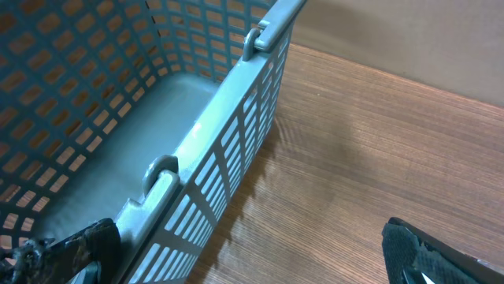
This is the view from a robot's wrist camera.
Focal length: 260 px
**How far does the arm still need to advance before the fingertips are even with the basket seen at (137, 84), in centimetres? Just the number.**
37

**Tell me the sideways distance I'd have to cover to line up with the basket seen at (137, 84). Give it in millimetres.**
left by 201

